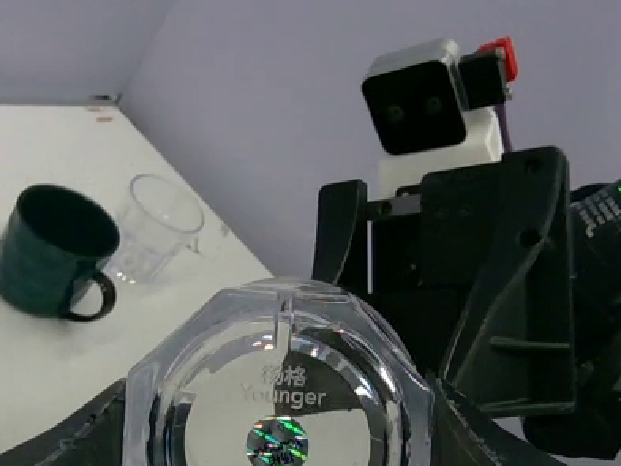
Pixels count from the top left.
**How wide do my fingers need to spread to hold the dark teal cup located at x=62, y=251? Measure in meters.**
0.081

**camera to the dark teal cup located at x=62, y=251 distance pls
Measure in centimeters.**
48.9

